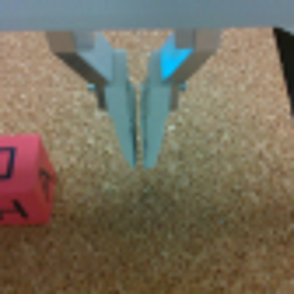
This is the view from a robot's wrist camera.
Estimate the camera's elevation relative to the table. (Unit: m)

0.19

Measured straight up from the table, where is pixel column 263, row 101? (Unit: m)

0.00

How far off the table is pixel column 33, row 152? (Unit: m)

0.04

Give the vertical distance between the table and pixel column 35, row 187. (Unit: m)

0.03

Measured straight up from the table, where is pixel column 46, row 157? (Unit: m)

0.02

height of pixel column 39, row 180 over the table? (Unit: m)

0.03

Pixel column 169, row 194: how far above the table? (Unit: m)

0.00

